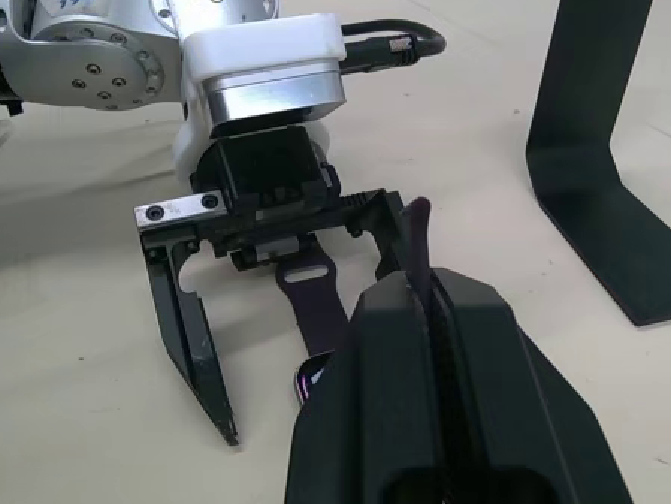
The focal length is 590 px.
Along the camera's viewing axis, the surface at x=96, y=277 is 10.1 inches out.
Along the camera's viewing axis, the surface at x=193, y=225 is 8.2 inches out.
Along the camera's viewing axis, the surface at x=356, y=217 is 9.6 inches out.
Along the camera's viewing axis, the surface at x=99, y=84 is 9.5 inches out.
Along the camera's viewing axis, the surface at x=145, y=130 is 14.0 inches out.
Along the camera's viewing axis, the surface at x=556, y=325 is 9.2 inches out.
